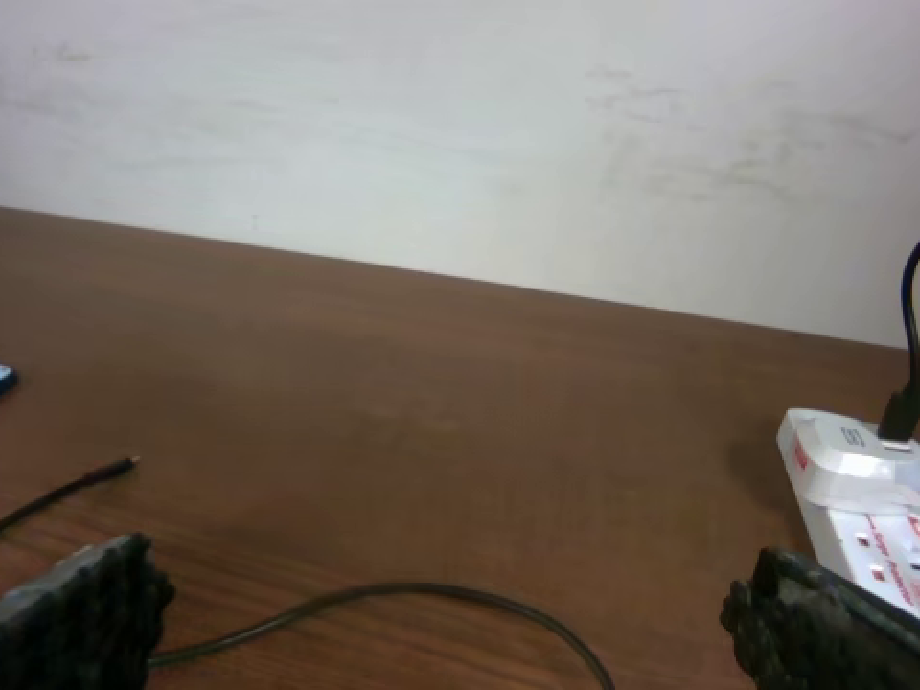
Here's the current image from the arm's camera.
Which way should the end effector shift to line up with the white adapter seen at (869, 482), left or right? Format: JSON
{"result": "right"}

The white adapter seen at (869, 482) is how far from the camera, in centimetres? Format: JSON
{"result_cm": 33}

